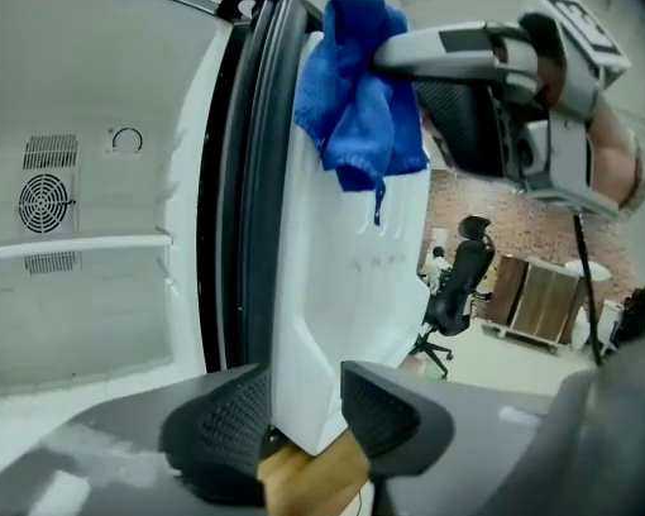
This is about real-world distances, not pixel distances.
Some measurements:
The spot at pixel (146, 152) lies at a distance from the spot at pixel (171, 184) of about 17.9 centimetres.
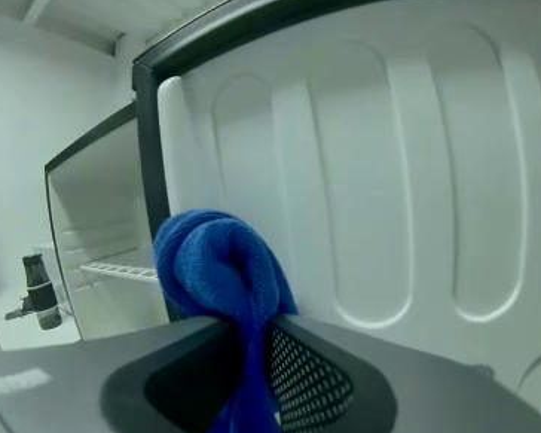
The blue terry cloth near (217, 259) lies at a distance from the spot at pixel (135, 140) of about 25.4 centimetres.
